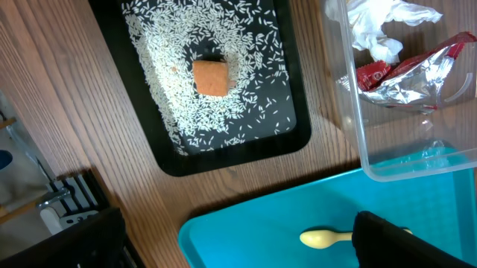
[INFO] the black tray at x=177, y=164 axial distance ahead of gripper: 19.5 cm
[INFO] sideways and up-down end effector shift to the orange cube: 3.0 cm left / 1.8 cm up
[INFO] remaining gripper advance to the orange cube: 19.7 cm
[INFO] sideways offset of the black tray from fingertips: 8.0 cm left
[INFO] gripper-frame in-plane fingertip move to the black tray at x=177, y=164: 8.0 cm left / 10.2 cm down
